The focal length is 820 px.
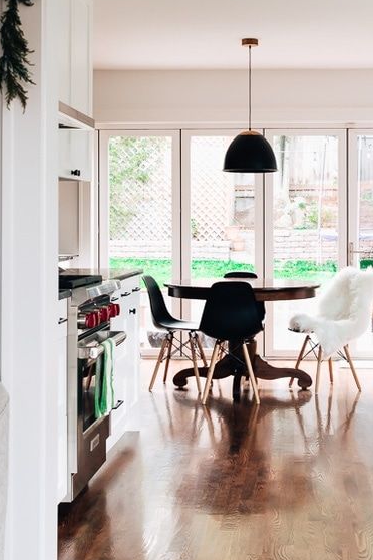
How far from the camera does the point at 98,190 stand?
7475 millimetres

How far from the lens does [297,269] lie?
737cm

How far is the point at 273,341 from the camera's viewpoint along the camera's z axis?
7.37m

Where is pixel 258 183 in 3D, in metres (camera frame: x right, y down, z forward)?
(0.65, -0.88, 7.38)

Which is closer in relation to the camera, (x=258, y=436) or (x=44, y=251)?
(x=44, y=251)

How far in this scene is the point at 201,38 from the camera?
19.4 feet

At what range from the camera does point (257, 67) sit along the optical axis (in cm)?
704

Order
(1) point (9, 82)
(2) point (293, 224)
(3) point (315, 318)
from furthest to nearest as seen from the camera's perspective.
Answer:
(2) point (293, 224), (3) point (315, 318), (1) point (9, 82)

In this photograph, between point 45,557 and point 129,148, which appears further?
point 129,148

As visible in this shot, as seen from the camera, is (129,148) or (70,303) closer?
(70,303)

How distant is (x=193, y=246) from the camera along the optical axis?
24.4 ft

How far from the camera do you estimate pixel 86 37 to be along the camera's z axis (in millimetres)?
4900

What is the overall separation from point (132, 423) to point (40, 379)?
280 centimetres

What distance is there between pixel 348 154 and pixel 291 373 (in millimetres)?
2242

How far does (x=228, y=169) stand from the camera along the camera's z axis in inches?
233

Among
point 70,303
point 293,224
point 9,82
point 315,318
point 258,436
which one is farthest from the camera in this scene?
point 293,224

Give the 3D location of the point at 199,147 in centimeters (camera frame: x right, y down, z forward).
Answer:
(11, -121, 739)

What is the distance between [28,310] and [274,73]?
5.25 metres

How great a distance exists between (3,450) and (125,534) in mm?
1326

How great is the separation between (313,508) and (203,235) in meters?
4.08

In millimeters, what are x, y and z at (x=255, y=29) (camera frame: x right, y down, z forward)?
(475, -1737, 5585)

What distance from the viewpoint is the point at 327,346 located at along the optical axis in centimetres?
591

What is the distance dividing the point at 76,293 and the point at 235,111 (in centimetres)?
405
